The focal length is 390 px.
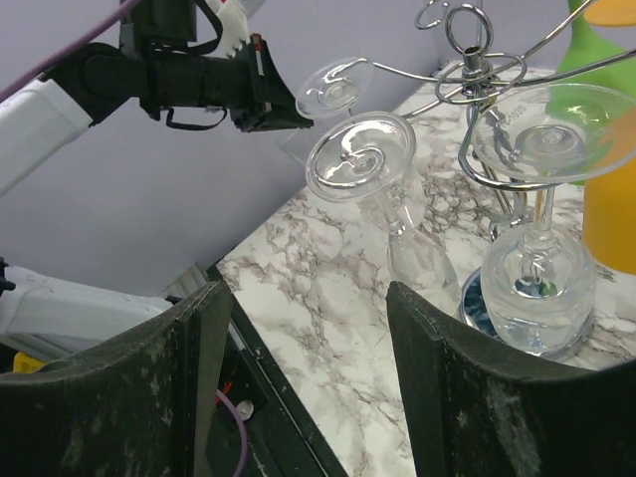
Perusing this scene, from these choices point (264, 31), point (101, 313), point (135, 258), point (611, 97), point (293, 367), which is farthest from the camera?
point (135, 258)

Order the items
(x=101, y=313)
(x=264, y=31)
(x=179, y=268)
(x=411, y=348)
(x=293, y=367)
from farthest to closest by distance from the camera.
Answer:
(x=179, y=268) > (x=264, y=31) > (x=293, y=367) > (x=101, y=313) > (x=411, y=348)

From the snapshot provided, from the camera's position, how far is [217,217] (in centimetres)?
82.0

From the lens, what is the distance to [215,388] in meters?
0.13

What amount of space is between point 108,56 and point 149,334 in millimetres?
361

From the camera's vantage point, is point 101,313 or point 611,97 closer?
point 611,97

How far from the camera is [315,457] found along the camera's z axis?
18.63 inches

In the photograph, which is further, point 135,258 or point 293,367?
point 135,258

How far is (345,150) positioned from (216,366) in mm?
162

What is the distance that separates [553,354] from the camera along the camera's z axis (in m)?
0.41

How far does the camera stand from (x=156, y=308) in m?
0.50

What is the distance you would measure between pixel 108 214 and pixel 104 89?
39.5 centimetres

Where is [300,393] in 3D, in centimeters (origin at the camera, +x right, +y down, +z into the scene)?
(-2.5, 21.5, 53.7)

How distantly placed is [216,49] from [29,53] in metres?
0.31

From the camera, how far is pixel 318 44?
767 millimetres

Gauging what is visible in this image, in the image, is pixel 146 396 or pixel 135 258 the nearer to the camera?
pixel 146 396

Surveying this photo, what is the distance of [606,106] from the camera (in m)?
0.17

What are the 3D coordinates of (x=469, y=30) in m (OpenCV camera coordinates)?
(0.320, -0.440, 0.817)

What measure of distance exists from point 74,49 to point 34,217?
16.05 inches

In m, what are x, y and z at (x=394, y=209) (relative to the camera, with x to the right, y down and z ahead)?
(0.050, -0.019, 0.254)

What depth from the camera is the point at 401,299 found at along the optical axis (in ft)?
0.40

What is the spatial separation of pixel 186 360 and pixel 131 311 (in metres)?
0.42

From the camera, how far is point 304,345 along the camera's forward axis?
1.919 feet
